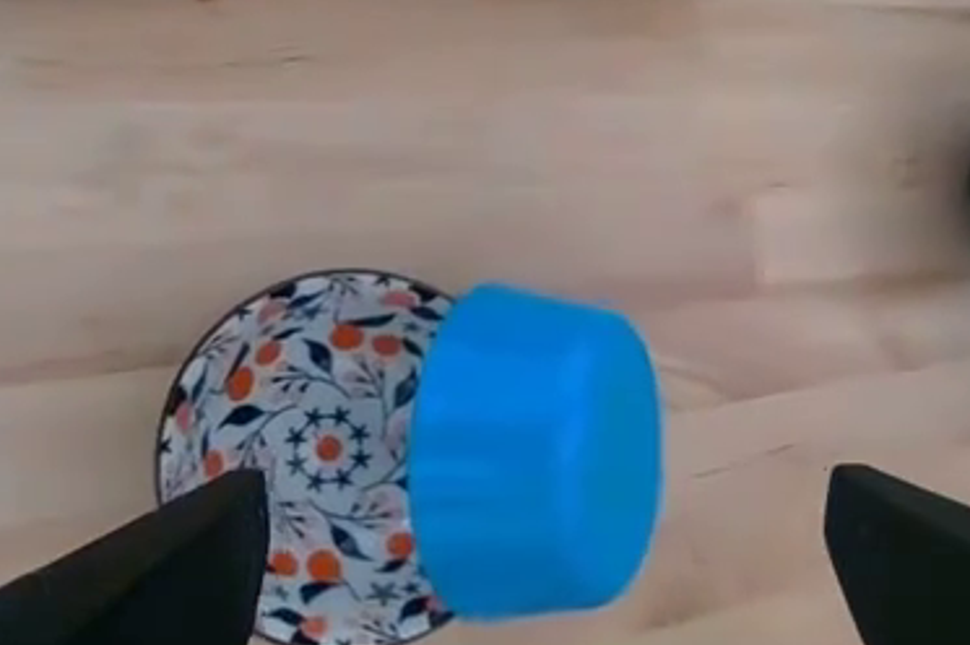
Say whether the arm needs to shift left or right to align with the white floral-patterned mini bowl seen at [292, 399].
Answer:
Left
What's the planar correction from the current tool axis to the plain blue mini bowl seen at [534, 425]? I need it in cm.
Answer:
Right 0.5 centimetres, down 4.3 centimetres
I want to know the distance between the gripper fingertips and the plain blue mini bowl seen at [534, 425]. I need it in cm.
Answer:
Approximately 13.2 centimetres
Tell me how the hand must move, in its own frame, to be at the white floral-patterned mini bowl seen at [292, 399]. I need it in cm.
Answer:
Left 7.7 centimetres, down 5.8 centimetres, forward 18.0 centimetres
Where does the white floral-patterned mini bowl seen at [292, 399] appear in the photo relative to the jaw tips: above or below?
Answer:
Above
